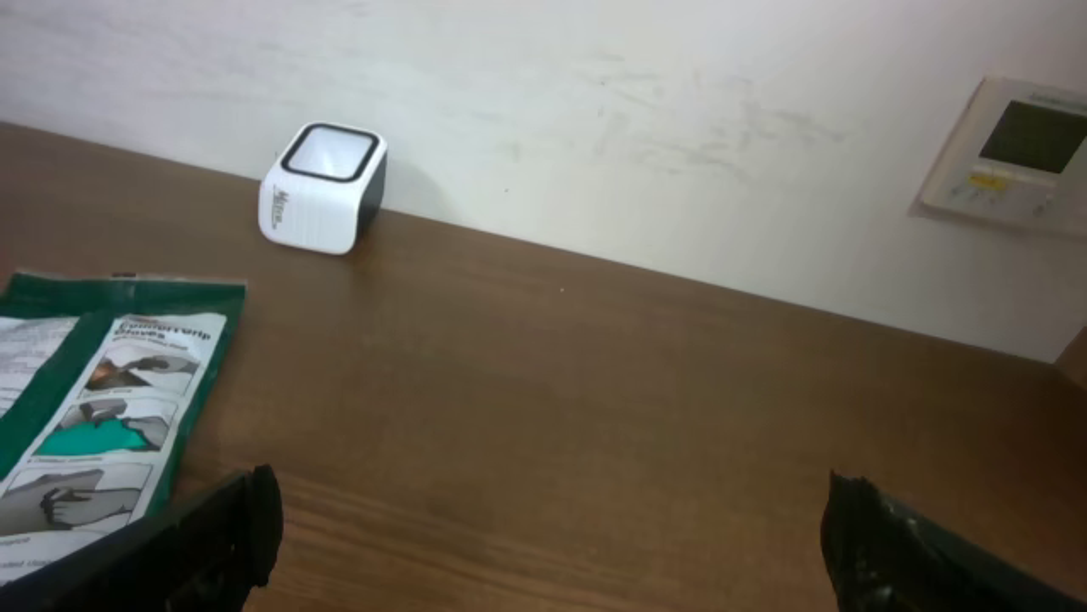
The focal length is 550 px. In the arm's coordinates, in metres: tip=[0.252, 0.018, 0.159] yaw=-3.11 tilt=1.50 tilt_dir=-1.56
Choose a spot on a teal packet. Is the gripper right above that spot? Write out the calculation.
Teal packet: at (114, 342)
Where the gripper would land: below the image
Gap right in the image: about -0.236 m
Gap up in the image: about 0.214 m
Image right, in the arm's axes = (cos(yaw), sin(yaw)) = (cos(-3.11), sin(-3.11)) = (-1.000, -0.032)
Image up, in the arm's axes = (-sin(yaw), cos(yaw)) = (0.032, -1.000)
Move = gap right * image right + gap up * image up = -0.236 * (-1.000, -0.032) + 0.214 * (0.032, -1.000) = (0.243, -0.206) m
Goal = tip + move = (0.252, 0.018) + (0.243, -0.206) = (0.495, -0.188) m
Length of the move = sqrt(0.243^2 + (-0.206)^2) = 0.319 m
Lined up (within 0.02 m)? 0.319 >= 0.02, so no
